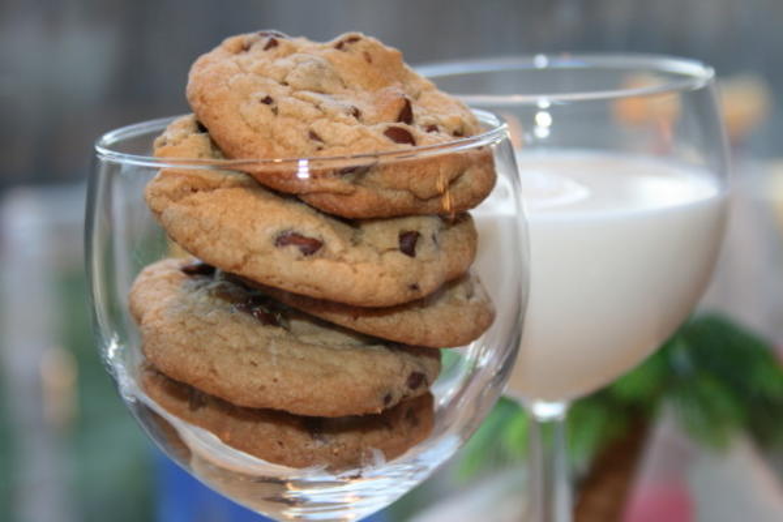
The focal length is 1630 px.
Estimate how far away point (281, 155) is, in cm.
27.7
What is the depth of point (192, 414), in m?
0.291
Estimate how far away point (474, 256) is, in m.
0.293
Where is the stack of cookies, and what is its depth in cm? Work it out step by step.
Location: (311, 251)
Endpoints: (291, 462), (334, 39)
Span in pixels = √((334 - 291)² + (462 - 39)²) = 425 px
Physical span ≈ 7.4 cm
Distance = focal length × physical span / span in pixels = 1630 × 7.4 / 425 = 28.4 cm
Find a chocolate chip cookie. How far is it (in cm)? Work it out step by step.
Location: (308, 239)
Endpoints: (149, 205), (462, 273)
Span in pixels = √((462 - 149)² + (273 - 205)²) = 320 px
Physical span ≈ 5.4 cm
Distance = focal length × physical span / span in pixels = 1630 × 5.4 / 320 = 27.5 cm
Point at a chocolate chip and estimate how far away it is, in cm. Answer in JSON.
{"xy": [261, 311], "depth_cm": 28.5}
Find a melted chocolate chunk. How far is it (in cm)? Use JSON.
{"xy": [299, 242], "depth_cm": 27.4}
